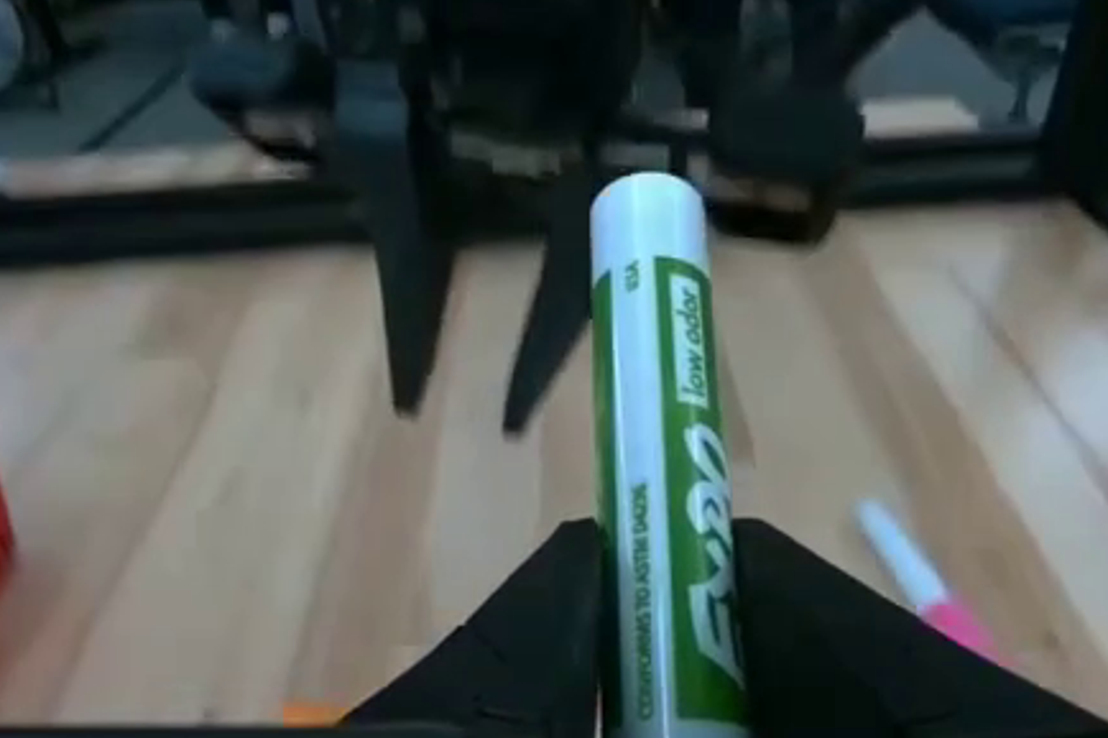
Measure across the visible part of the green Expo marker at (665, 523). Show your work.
Real size ≈ 1.5 cm
Edges: (603, 529), (728, 518)
Size in the image = √((728 − 603)² + (529 − 518)²) = 125 px
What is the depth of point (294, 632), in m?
0.279
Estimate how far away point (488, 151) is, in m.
0.228
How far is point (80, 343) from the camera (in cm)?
43.2
